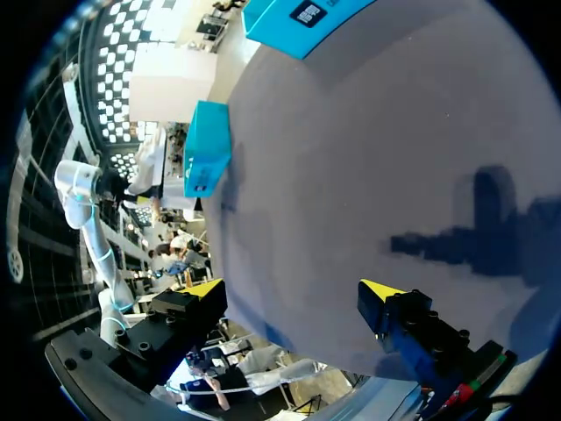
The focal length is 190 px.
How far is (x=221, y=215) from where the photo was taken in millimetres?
737

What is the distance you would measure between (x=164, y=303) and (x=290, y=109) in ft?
1.293

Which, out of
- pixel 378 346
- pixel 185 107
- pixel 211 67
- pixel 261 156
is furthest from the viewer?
pixel 185 107

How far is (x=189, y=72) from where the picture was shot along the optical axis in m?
3.511

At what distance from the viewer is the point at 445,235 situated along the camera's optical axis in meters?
0.153

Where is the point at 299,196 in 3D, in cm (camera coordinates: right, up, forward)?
(1.2, 3.5, 34.3)

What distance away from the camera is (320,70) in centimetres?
27.1

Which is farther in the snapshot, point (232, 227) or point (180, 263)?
point (180, 263)

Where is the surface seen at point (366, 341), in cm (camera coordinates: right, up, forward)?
(12.1, -20.6, 23.2)

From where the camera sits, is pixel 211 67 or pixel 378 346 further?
pixel 211 67

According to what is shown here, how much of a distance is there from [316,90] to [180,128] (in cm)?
777.2

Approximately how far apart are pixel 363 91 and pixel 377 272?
0.263 m

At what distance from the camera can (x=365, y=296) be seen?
89mm

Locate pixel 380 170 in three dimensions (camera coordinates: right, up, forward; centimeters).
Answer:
(11.4, 5.8, 21.5)

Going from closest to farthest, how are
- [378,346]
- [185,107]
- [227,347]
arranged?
[378,346], [227,347], [185,107]

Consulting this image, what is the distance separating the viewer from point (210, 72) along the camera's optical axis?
3.932 meters

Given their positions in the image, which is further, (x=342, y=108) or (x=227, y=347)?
(x=227, y=347)

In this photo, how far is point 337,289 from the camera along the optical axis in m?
0.284

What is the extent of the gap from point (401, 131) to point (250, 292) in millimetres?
590

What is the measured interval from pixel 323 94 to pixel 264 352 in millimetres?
2177

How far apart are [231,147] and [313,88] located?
41.6 cm

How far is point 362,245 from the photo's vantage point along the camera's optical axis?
244 mm

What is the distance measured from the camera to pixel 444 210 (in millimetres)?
153
